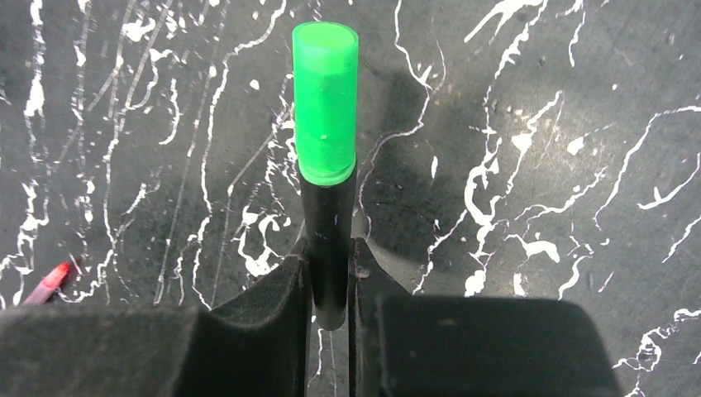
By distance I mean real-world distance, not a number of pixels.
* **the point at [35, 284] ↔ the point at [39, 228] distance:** 2.1 inches.
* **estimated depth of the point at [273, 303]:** 3.1 inches.
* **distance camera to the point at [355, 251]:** 4.8 inches.
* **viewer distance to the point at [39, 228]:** 10.5 inches.
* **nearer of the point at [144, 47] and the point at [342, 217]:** The point at [342, 217].
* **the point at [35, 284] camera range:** 11.2 inches.
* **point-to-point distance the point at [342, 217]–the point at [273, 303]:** 1.3 inches.
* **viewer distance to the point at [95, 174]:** 9.3 inches.
